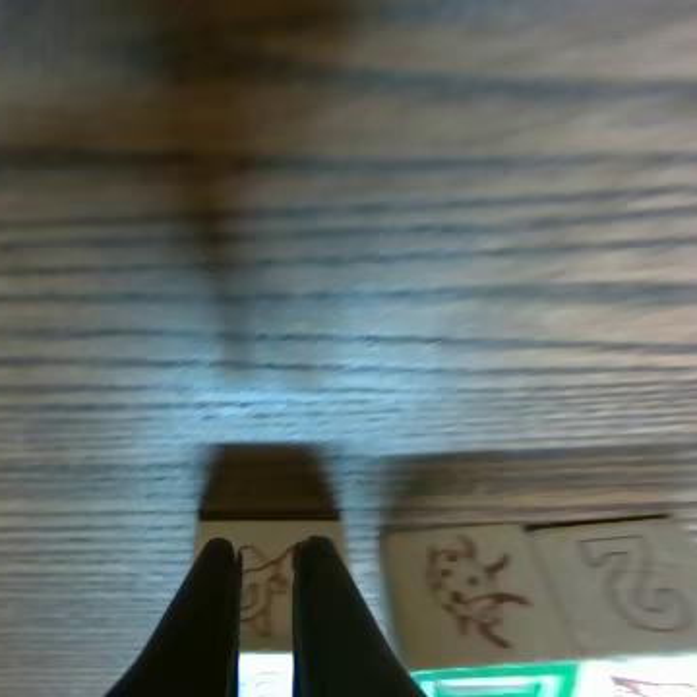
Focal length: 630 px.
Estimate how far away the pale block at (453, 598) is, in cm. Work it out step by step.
True size ≈ 2.9 cm
Edges: (390, 604), (546, 590)
Size in pixels = √((546 − 390)² + (604 − 590)²) = 157 px
Distance = focal length × true size / size in pixels = 630 × 2.9 / 157 = 11.6 cm
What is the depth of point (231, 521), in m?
0.129
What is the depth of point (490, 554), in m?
0.122
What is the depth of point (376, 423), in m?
0.115
